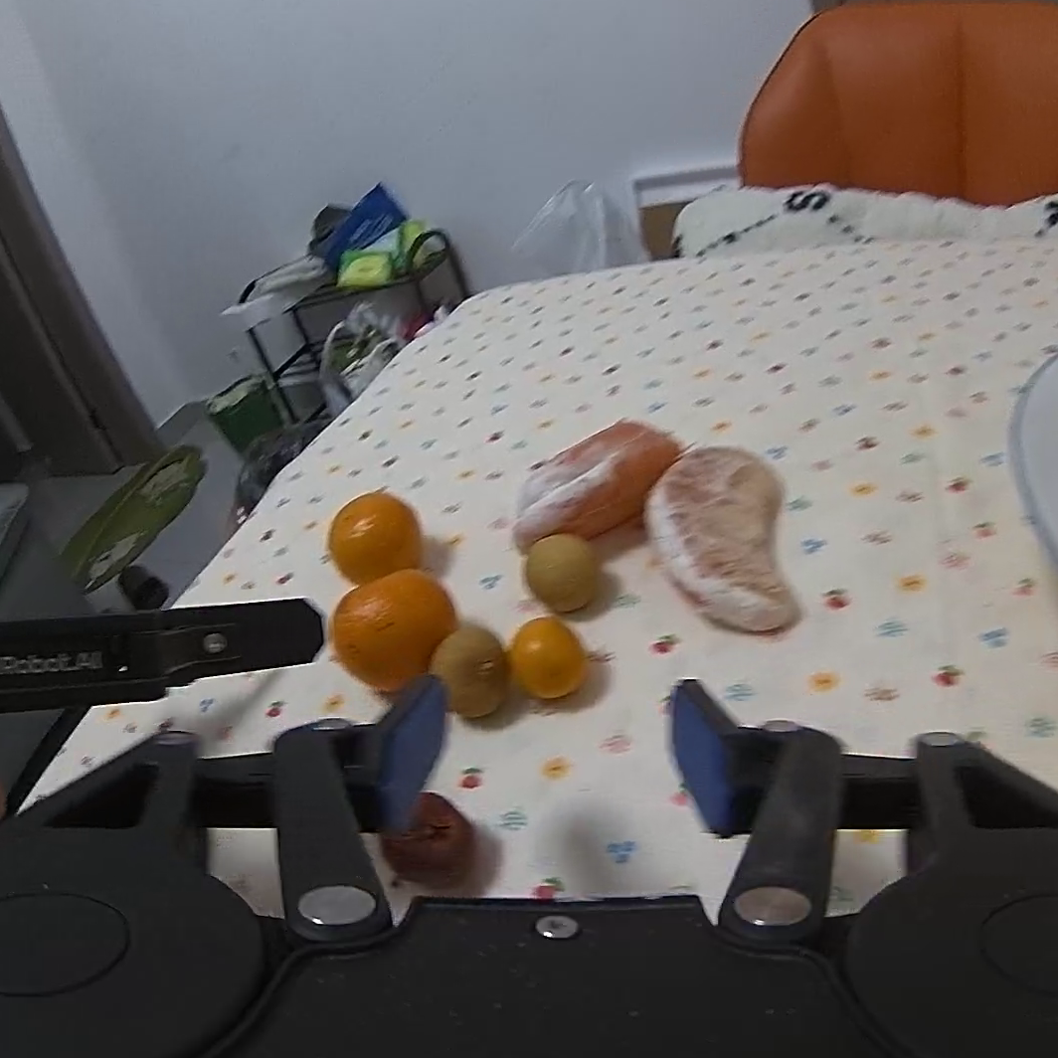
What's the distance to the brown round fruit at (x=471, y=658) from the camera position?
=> 0.221 m
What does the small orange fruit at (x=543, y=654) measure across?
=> 0.022 m
